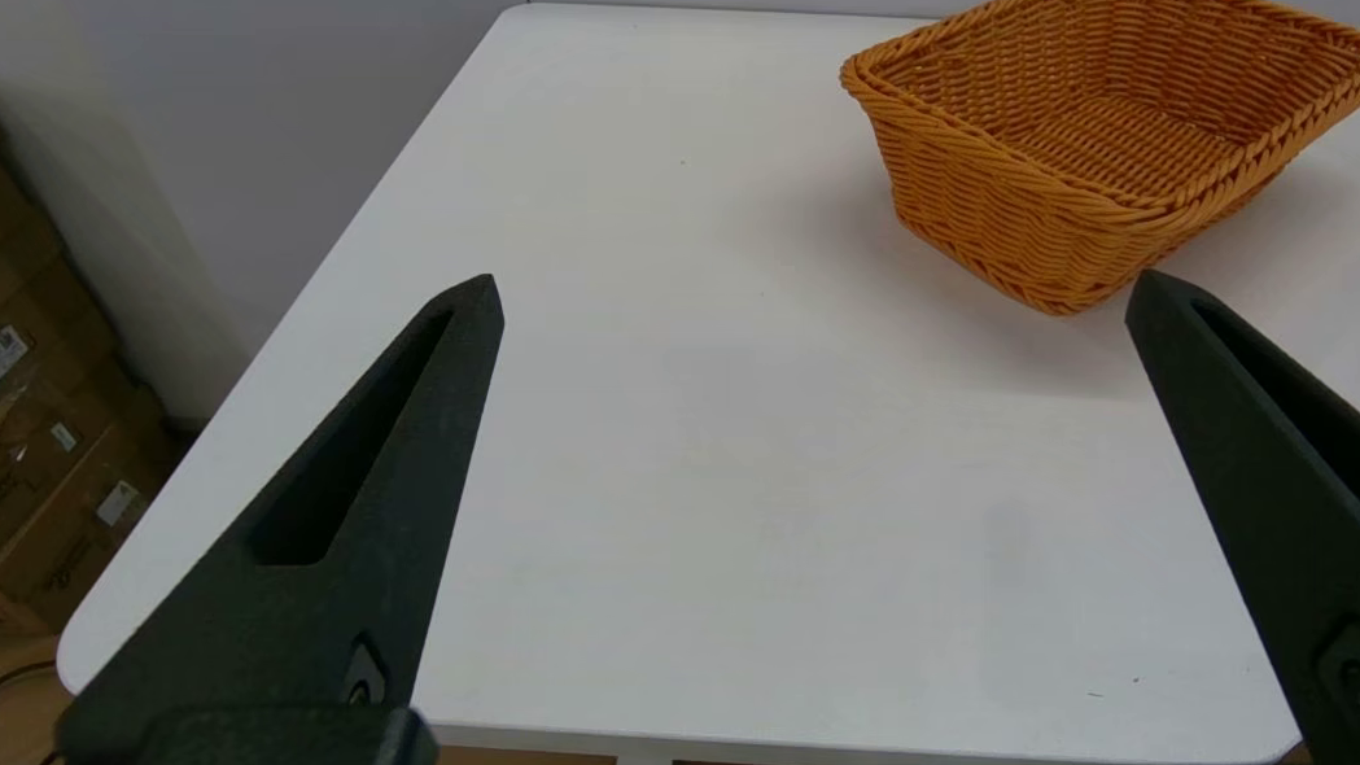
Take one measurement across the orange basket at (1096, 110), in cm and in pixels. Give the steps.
Physical size ≈ 28.2 cm
Opposite edges: (898, 211), (1342, 25)
Apparent size = √((1342 − 898)² + (211 − 25)²) = 481 px
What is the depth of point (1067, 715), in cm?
28.1
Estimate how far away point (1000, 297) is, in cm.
44.3
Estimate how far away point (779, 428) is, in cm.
36.8
